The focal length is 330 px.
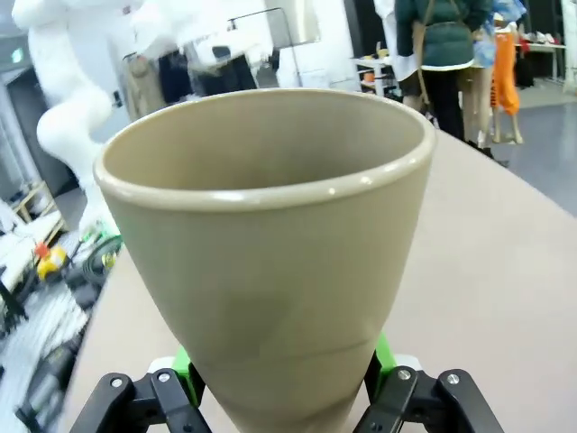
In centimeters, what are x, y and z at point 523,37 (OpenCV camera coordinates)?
(342.0, -282.5, 330.4)

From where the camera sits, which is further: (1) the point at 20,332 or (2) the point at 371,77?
(2) the point at 371,77

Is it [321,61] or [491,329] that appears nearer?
[491,329]

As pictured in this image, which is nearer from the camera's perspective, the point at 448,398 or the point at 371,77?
the point at 448,398

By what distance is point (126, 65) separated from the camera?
3.133 metres

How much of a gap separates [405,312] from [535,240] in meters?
0.176

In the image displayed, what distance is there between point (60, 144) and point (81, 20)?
12.514 feet

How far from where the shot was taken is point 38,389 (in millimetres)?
368

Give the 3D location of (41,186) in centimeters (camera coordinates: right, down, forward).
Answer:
(-249.7, -43.1, 256.3)

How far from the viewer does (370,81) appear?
9.294 feet

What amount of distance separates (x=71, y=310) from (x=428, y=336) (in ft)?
2.324

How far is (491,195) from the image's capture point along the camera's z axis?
1.190 ft

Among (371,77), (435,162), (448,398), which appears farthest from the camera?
(371,77)

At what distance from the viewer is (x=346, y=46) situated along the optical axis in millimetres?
3592

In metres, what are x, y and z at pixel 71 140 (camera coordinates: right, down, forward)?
(-0.512, -0.208, 0.622)

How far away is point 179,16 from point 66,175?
16.824 ft

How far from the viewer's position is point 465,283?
0.267m

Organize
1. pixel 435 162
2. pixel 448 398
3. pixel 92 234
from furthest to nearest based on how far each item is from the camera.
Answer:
1. pixel 92 234
2. pixel 435 162
3. pixel 448 398

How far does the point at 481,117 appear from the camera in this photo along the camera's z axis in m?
1.851

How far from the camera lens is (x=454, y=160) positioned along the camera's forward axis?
45.7 cm

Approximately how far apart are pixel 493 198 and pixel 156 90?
3931 mm

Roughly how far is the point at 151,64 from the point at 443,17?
3.211m

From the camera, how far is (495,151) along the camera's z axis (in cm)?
224.7
